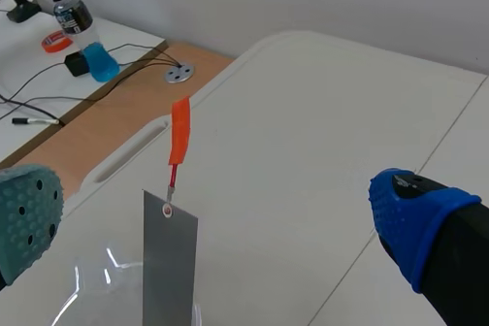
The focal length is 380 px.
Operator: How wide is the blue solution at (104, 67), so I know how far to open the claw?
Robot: 6.2 cm or so.
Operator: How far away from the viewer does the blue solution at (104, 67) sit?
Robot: It's roughly 93.0 cm from the lens.
